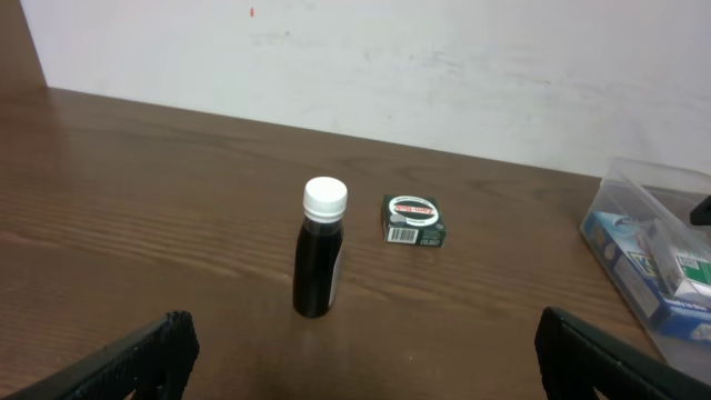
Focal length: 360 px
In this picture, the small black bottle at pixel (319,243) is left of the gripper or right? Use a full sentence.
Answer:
In this image, the small black bottle at pixel (319,243) sits on the gripper's left.
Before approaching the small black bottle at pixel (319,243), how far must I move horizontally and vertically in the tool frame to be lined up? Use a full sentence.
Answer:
To center the small black bottle at pixel (319,243) on the tool axis, the gripper moves 2.7 cm left and 6.9 cm down.
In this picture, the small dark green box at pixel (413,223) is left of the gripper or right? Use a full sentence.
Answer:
In this image, the small dark green box at pixel (413,223) sits on the gripper's right.
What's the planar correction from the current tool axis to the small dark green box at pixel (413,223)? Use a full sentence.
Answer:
The sideways and vertical offset from the gripper's axis to the small dark green box at pixel (413,223) is 5.9 cm right and 11.7 cm down.
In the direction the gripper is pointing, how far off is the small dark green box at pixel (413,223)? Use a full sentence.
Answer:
For the fingertips to be even with the small dark green box at pixel (413,223), the arm must advance 26.0 cm.
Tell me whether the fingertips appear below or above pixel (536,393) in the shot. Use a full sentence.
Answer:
In the shot, the fingertips are above pixel (536,393).
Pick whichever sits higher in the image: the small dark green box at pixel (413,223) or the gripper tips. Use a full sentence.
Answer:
The small dark green box at pixel (413,223) is higher in the image.
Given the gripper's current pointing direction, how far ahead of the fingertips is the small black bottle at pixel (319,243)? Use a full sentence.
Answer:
The approach depth from the fingertips to the small black bottle at pixel (319,243) is about 14.7 cm.
